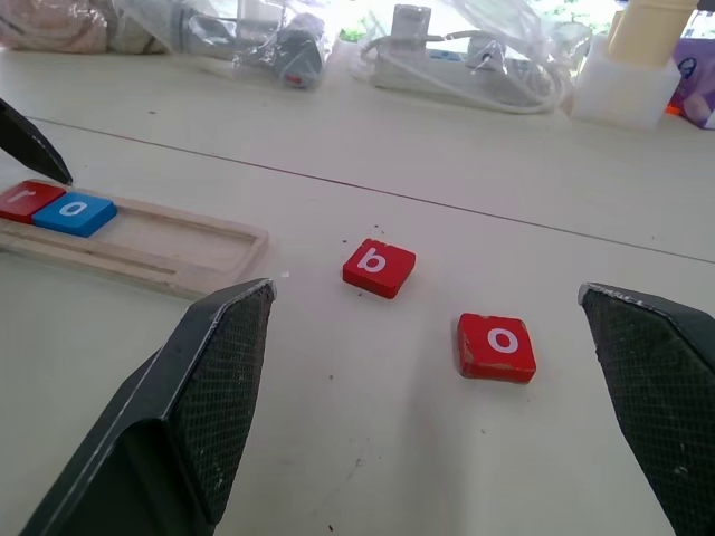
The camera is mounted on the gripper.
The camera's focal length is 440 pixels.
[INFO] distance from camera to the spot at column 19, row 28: 42.9 cm
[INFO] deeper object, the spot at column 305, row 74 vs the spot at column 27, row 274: The spot at column 305, row 74
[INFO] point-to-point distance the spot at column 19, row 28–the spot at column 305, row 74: 28.9 cm
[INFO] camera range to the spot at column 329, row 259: 22.8 cm
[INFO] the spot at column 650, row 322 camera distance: 7.7 cm
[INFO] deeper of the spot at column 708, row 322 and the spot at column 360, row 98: The spot at column 360, row 98
